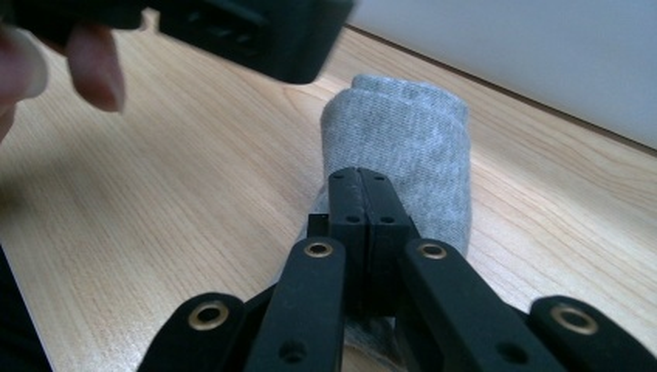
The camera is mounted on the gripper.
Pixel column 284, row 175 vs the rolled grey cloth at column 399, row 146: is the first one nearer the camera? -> No
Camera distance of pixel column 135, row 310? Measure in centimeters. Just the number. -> 11.4
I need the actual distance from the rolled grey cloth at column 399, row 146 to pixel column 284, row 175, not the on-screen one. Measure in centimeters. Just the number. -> 6.5
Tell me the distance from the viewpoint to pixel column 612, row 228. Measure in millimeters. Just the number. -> 122
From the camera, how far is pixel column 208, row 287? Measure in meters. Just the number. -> 0.118
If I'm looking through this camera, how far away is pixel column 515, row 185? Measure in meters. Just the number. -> 0.136
